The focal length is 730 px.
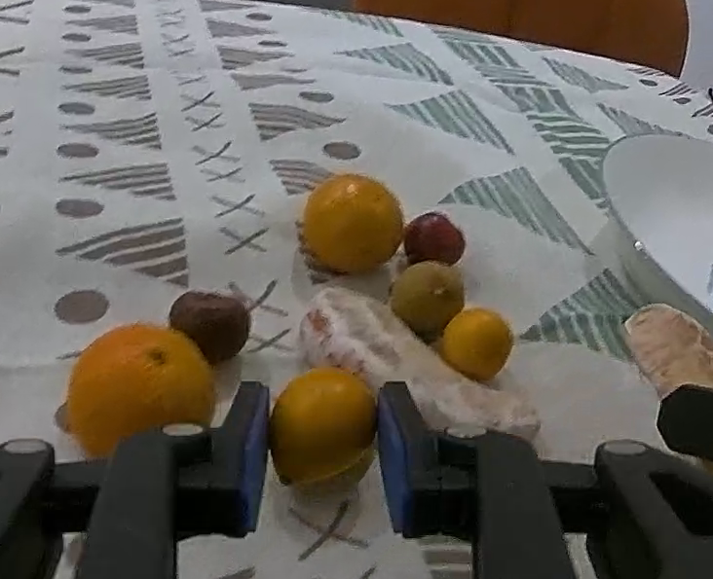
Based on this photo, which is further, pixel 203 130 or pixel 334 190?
pixel 203 130

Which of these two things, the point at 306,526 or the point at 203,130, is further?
the point at 203,130

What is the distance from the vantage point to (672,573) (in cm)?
6.5

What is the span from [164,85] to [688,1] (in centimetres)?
120.8

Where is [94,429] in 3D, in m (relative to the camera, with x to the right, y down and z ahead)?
(-0.069, 0.038, 0.181)

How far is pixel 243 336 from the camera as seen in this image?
23.2 centimetres

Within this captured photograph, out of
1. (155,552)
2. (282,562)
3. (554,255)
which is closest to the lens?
(155,552)

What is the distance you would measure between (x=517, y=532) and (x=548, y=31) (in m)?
0.885

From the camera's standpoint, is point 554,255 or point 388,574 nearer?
point 388,574

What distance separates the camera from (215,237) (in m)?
0.276

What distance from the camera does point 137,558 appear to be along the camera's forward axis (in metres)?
0.070

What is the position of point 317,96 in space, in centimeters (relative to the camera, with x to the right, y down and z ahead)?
(-2.1, -10.4, 38.2)

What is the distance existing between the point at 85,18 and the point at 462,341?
336 mm

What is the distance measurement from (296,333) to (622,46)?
77.5cm

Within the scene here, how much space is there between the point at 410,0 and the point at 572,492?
0.692 metres

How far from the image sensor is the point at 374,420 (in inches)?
5.61

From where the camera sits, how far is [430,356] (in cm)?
24.6

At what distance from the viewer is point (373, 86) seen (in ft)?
1.399

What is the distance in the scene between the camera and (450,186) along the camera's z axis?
1.141 ft

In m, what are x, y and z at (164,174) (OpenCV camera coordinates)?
(-0.084, -0.049, 0.305)

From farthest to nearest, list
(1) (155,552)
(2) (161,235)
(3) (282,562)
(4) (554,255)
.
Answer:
(4) (554,255) → (2) (161,235) → (3) (282,562) → (1) (155,552)

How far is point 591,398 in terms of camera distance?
10.25 inches

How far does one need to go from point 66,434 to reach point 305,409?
0.097m
